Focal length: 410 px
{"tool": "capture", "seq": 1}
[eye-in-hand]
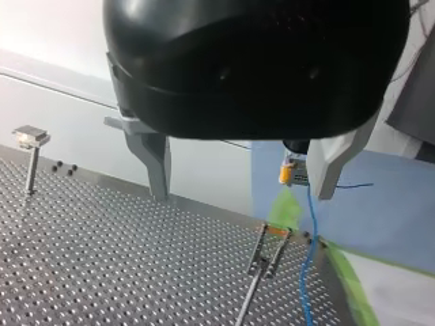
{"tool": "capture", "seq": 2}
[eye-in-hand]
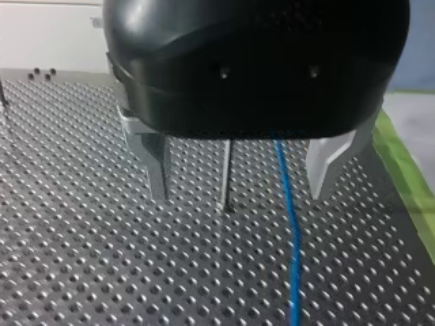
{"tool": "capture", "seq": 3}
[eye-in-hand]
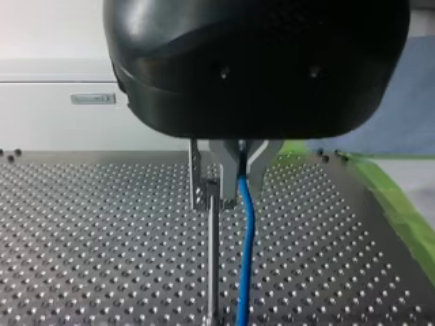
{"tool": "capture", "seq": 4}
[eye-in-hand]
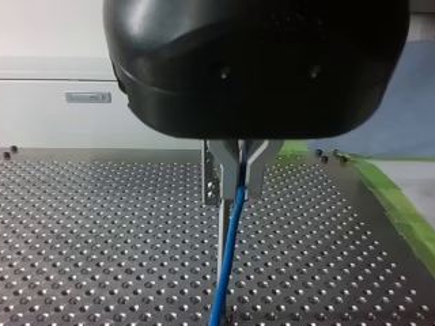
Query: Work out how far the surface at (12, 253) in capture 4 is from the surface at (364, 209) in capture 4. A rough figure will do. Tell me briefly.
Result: It comes to 0.4 m.
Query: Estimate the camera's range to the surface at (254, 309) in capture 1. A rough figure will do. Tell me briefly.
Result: 0.6 m.
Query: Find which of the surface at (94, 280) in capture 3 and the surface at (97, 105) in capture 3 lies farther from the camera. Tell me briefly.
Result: The surface at (97, 105) in capture 3, it's more distant.
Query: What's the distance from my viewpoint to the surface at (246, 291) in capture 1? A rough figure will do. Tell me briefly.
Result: Roughly 0.6 m.
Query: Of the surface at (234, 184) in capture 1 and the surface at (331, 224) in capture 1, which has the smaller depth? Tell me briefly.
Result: The surface at (331, 224) in capture 1 is nearer.
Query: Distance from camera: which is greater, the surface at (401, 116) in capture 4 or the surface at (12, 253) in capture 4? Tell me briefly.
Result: The surface at (401, 116) in capture 4, it's more distant.
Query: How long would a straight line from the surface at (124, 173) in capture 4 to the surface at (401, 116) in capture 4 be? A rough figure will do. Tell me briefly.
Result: Best guess: 0.6 m.
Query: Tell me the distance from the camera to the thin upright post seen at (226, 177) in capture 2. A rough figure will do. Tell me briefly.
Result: Somewhere near 0.4 m.
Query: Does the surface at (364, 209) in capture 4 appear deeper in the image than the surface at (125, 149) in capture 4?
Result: No.
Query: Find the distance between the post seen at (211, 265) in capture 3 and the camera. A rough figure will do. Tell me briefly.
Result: 0.3 m from the camera.
